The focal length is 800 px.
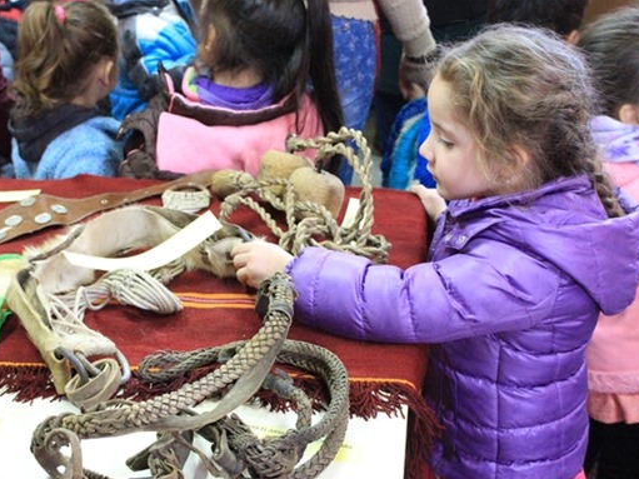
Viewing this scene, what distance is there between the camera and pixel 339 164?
1595 millimetres

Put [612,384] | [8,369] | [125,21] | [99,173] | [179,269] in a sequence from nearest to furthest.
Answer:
[8,369], [179,269], [612,384], [99,173], [125,21]

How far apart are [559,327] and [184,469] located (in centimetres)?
50

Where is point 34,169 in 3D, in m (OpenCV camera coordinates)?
(-0.64, -0.16, 1.80)

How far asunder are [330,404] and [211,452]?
0.43 feet

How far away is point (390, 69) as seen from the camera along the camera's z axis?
2.40m

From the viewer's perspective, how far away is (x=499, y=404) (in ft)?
3.46

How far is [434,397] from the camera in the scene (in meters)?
1.12

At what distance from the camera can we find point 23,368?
0.92 meters

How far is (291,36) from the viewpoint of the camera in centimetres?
153

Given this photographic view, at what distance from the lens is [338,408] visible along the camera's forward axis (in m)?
0.81

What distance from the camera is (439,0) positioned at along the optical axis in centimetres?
222

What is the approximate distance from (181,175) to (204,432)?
756 millimetres

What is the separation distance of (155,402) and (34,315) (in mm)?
276

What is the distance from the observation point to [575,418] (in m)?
1.12

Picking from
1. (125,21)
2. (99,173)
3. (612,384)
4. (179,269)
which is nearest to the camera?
(179,269)

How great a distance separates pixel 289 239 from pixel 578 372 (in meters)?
0.43

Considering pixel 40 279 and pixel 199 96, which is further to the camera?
pixel 199 96

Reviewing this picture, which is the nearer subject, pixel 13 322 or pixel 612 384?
pixel 13 322

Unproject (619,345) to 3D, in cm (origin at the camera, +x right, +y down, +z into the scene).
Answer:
(51, 18, 137)

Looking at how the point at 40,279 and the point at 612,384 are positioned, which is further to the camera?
the point at 612,384

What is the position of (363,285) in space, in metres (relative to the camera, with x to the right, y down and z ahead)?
(0.05, 0.06, 0.97)

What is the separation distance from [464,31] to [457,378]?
143 cm
